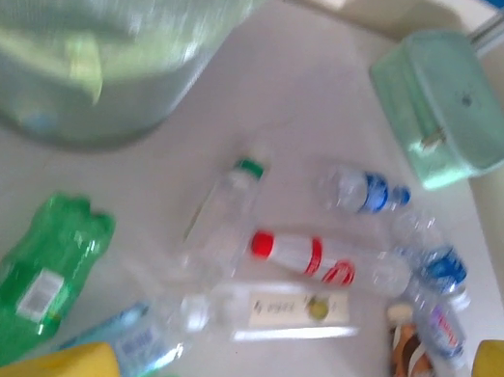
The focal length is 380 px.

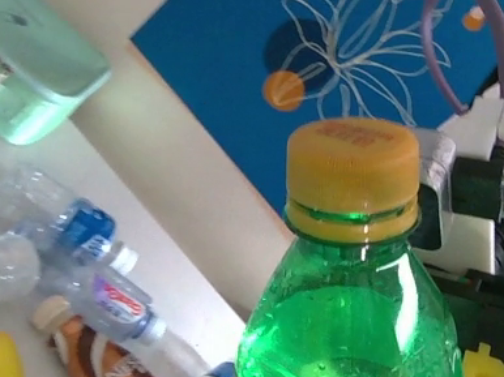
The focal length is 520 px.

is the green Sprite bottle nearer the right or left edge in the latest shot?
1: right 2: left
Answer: 1
